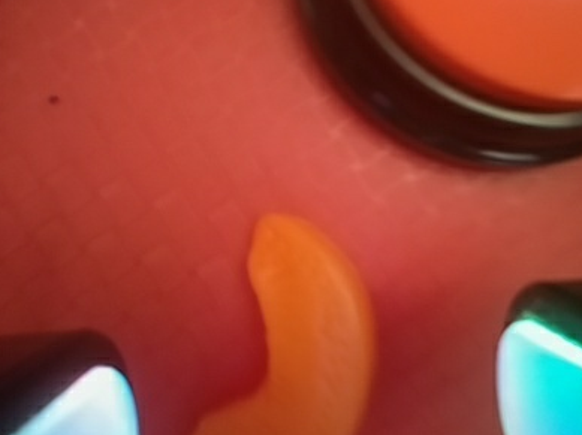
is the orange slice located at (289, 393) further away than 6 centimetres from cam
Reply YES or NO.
YES
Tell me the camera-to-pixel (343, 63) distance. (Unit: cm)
around 9.1 centimetres
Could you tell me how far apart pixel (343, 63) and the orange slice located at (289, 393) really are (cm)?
around 6.1 centimetres
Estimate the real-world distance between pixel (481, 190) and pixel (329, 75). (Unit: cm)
around 4.0 centimetres
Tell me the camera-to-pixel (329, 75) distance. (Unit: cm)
around 10.1 centimetres
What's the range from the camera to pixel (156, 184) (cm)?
around 10.2 centimetres
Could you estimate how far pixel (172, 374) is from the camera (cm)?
around 10.3 centimetres
